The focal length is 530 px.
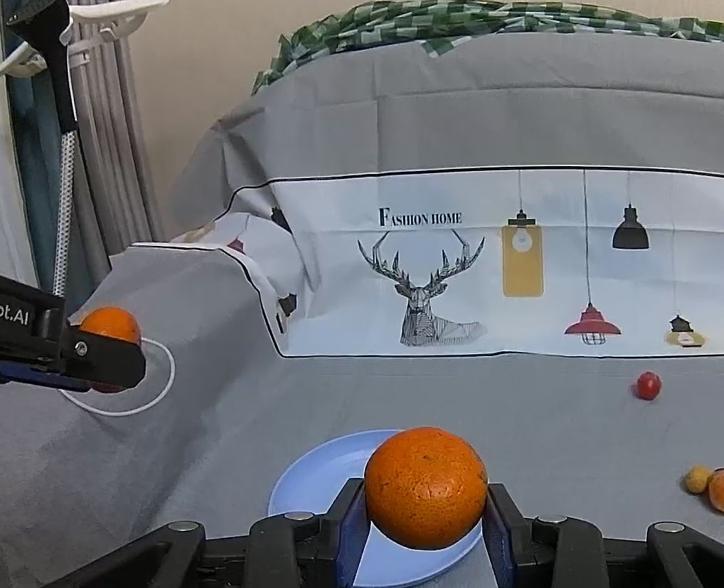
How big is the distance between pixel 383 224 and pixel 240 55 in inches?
20.65

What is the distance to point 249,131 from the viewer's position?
2.790ft

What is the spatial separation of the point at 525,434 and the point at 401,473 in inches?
17.19

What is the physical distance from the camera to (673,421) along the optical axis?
0.489 m

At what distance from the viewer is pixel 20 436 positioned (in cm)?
36.5

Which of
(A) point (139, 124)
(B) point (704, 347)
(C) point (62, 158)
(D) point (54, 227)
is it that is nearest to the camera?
(B) point (704, 347)

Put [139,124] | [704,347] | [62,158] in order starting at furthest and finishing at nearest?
[139,124]
[62,158]
[704,347]

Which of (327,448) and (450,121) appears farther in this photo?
(450,121)

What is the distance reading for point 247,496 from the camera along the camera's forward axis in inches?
19.13

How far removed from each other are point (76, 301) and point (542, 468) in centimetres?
91.7

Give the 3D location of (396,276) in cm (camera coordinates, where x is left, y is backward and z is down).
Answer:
(-5.2, -80.3, -2.6)

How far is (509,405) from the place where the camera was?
569 mm

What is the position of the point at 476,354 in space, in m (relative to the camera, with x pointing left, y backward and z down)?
(-0.150, -0.683, 0.079)

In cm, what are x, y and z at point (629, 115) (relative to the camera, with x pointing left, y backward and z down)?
(-38.3, -68.4, -27.9)

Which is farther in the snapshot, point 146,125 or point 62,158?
point 146,125

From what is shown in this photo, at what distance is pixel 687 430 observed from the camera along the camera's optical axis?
469 millimetres

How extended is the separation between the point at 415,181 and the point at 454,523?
0.718 m

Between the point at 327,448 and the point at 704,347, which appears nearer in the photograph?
the point at 327,448

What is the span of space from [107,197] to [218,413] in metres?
0.614

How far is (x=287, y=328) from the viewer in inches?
30.39

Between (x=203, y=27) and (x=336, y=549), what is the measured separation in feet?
3.788

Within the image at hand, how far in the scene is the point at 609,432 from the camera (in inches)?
19.48

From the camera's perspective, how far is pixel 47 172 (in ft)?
2.972
